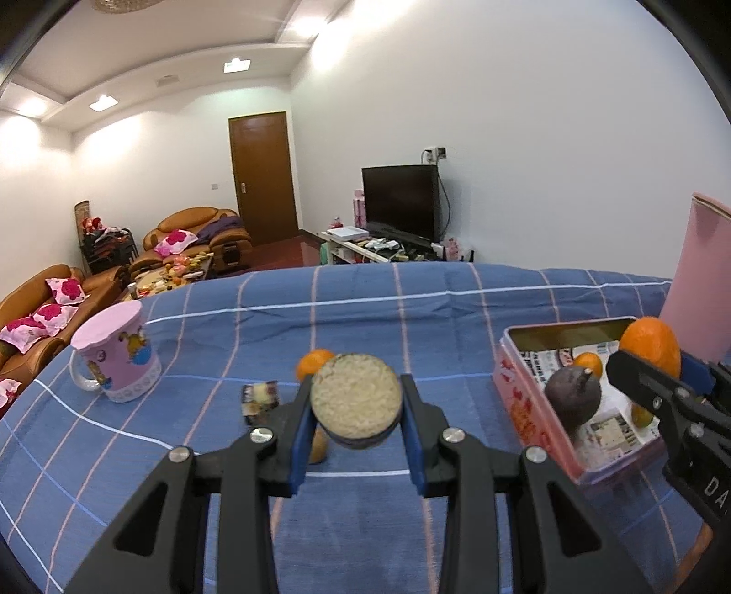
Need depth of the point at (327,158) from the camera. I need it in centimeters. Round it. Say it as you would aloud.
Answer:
two hundred eighty-five centimetres
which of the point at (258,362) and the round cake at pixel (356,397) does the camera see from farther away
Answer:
the point at (258,362)
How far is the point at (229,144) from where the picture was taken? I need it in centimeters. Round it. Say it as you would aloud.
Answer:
three hundred twenty-nine centimetres
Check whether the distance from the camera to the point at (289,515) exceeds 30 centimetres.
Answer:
no
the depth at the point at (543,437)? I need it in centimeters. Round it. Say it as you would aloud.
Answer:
fourteen centimetres
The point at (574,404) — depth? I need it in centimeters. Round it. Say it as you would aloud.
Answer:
fifteen centimetres
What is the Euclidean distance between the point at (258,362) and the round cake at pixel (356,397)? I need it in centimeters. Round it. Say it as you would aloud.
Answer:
twenty centimetres
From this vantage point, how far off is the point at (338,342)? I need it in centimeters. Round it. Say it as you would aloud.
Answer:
twenty-eight centimetres
